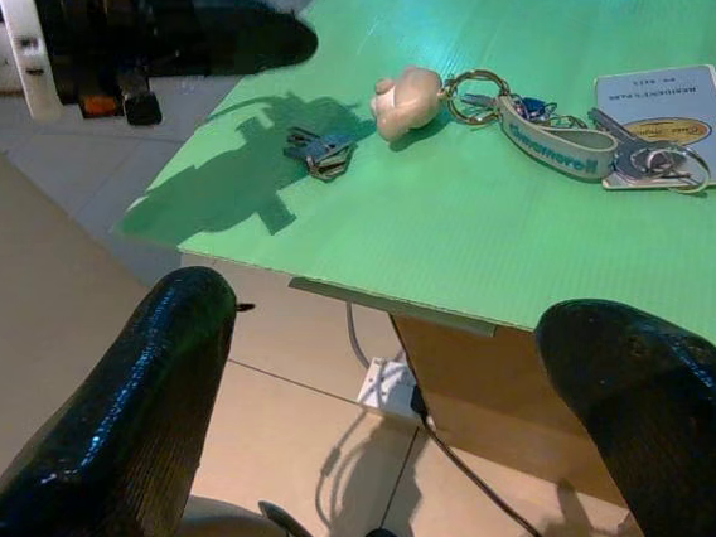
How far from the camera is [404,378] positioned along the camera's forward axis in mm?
759

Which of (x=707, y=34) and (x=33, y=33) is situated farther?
(x=707, y=34)

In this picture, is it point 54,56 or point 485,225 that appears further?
point 485,225

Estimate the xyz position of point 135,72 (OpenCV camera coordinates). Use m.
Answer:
(-0.087, -0.077, 0.198)

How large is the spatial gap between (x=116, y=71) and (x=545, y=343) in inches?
7.31

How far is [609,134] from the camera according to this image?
0.678ft

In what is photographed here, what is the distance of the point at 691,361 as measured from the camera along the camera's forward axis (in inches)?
2.77

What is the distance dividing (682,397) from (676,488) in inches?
0.49

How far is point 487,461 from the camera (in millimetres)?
682

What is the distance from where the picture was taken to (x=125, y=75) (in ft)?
0.644

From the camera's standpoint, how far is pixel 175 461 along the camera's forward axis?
7.0 cm

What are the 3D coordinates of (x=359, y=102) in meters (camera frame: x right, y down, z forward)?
(0.001, -0.098, 0.301)

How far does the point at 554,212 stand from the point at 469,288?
5.0 cm

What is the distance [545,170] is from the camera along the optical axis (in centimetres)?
22.6

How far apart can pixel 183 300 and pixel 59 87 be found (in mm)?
151

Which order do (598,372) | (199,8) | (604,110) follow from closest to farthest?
(598,372)
(199,8)
(604,110)

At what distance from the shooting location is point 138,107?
19.8 centimetres

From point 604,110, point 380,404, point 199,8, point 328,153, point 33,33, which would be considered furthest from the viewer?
point 380,404

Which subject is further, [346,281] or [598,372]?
[346,281]

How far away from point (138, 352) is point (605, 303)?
0.078 m

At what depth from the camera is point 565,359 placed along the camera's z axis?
0.095 metres

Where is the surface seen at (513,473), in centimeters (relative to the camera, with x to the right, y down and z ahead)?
(20.5, 27.1, 66.5)

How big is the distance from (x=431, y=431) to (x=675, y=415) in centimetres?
67.3
